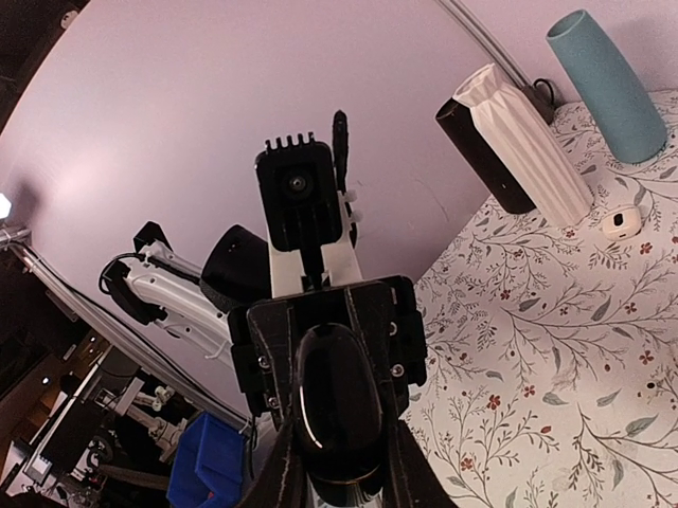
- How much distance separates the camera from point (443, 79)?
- In camera coordinates, point (443, 79) has a depth of 692 millimeters.
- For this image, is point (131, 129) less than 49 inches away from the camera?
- yes
